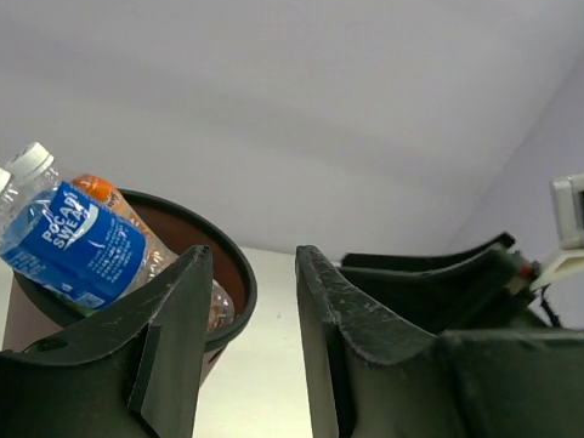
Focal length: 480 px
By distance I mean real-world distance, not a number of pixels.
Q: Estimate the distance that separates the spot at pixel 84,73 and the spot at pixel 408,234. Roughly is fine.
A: Approximately 76 cm.
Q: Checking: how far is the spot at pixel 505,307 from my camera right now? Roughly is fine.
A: The spot at pixel 505,307 sits about 25 cm away.
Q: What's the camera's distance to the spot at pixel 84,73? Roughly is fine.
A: About 67 cm from the camera.
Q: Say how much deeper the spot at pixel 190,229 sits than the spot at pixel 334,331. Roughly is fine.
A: The spot at pixel 190,229 is farther by 38 cm.
